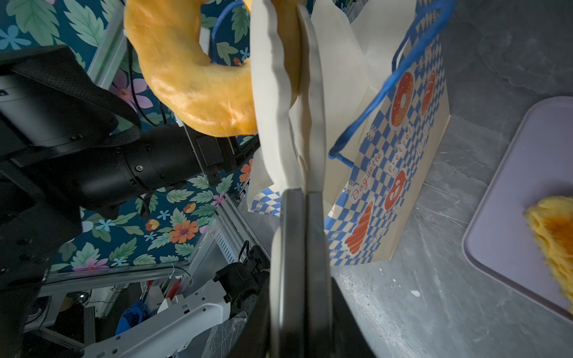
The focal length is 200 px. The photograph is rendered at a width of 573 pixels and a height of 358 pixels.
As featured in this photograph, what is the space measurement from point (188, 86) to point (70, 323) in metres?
1.379

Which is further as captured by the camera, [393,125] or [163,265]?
[163,265]

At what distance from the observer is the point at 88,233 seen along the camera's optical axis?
48.3 cm

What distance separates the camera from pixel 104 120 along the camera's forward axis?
0.169 m

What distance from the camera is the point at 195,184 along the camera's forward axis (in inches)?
24.01

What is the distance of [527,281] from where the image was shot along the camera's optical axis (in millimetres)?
282

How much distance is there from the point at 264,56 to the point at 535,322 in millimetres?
451

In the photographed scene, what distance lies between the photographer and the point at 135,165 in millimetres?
182

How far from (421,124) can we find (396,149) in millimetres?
65

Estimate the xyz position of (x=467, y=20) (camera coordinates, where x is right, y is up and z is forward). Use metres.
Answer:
(0.331, 0.283, 0.397)

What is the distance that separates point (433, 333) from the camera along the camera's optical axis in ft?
1.071

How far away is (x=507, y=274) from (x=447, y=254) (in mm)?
72

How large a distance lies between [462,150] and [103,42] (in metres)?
0.642

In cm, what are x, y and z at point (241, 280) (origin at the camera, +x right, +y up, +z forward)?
(-11.8, -20.5, 40.6)

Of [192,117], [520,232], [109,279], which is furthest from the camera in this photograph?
[109,279]

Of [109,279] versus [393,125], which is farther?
[109,279]

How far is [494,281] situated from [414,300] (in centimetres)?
11.9

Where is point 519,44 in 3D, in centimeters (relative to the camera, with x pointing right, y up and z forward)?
(37.8, 20.8, 34.5)

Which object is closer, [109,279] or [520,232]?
[520,232]

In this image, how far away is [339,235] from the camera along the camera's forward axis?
0.654ft

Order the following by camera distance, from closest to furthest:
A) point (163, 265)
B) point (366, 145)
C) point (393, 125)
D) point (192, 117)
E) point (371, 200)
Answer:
1. point (192, 117)
2. point (366, 145)
3. point (393, 125)
4. point (371, 200)
5. point (163, 265)

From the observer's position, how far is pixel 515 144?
31.7 centimetres

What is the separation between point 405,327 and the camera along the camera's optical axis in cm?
34.8
